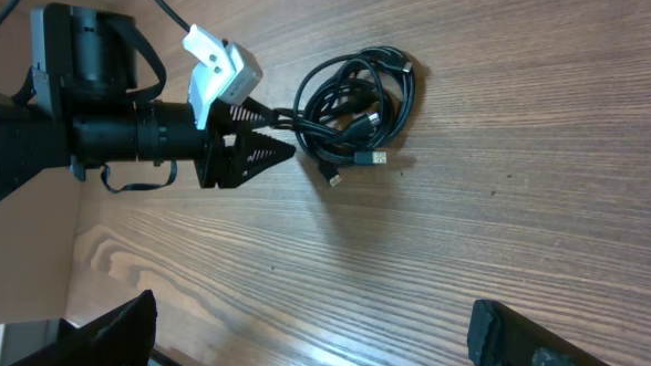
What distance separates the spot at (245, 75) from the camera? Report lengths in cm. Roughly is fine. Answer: 30 centimetres.
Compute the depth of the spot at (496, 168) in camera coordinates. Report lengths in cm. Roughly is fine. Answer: I'd say 31 centimetres.
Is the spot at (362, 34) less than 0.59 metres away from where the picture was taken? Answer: Yes
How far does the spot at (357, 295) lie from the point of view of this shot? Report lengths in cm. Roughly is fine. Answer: It's 38 centimetres away.
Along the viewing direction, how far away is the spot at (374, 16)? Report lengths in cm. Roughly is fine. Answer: I'd say 41 centimetres.
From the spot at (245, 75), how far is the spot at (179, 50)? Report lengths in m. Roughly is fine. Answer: Somewhere around 0.44 metres.
